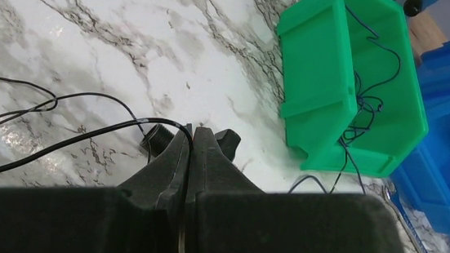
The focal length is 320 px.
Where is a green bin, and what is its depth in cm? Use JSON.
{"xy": [325, 44], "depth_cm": 27.7}
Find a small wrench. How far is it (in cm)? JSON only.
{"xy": [390, 189], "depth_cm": 37.5}
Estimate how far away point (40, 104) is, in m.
0.198
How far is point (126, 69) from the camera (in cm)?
23.6
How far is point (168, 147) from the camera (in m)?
0.114
